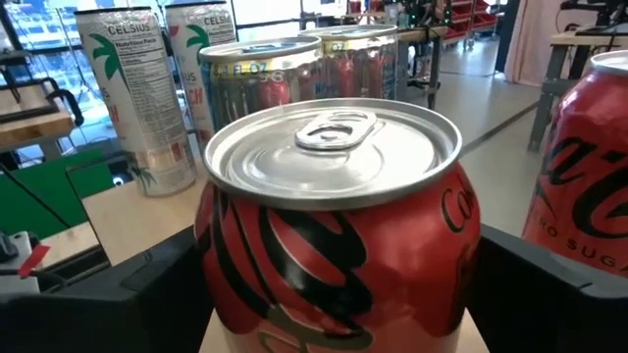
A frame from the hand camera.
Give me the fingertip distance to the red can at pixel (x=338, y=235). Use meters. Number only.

0.051

